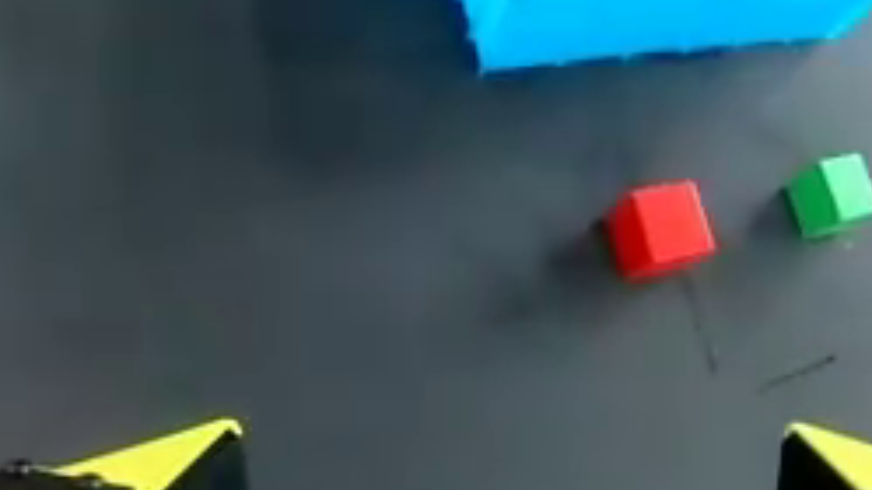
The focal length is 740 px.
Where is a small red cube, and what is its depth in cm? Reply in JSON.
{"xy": [660, 229], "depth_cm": 28.1}
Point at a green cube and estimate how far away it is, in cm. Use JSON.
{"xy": [831, 194], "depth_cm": 31.4}
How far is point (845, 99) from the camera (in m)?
0.378
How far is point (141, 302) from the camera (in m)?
0.248
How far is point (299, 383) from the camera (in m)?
0.253
